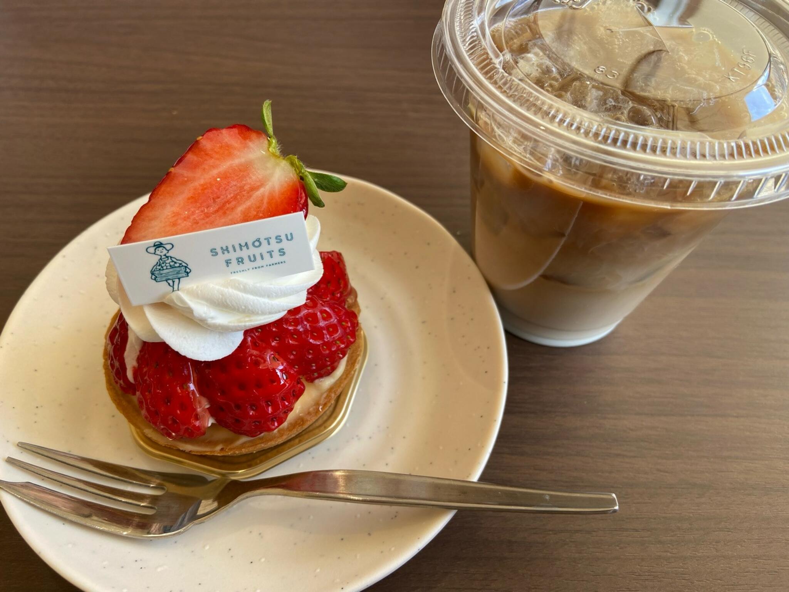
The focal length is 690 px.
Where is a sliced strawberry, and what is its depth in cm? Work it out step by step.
Location: (229, 185)
Opposite edges: (127, 229), (340, 178)
Size in pixels = √((340 - 127)² + (229 - 178)²) = 219 px
Physical size ≈ 5.6 cm
Depth = focal length × physical size / size in pixels = 690 × 5.6 / 219 = 17.6 cm
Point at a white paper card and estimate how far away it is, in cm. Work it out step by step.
Location: (213, 256)
Opposite edges: (118, 274), (308, 241)
Size in pixels = √((308 - 118)² + (274 - 241)²) = 193 px
Physical size ≈ 4.9 cm
Depth = focal length × physical size / size in pixels = 690 × 4.9 / 193 = 17.5 cm
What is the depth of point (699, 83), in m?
0.179
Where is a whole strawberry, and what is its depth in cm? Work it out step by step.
Location: (250, 388)
Opposite edges: (197, 375), (297, 399)
Size in pixels = √((297 - 197)² + (399 - 375)²) = 103 px
Physical size ≈ 2.8 cm
Depth = focal length × physical size / size in pixels = 690 × 2.8 / 103 = 18.8 cm
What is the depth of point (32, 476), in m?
0.186
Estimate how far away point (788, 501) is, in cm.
20.4
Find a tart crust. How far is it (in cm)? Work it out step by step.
Location: (219, 432)
Opposite edges: (128, 422), (349, 382)
Size in pixels = √((349 - 128)² + (422 - 382)²) = 225 px
Physical size ≈ 6.7 cm
Depth = focal length × physical size / size in pixels = 690 × 6.7 / 225 = 20.5 cm
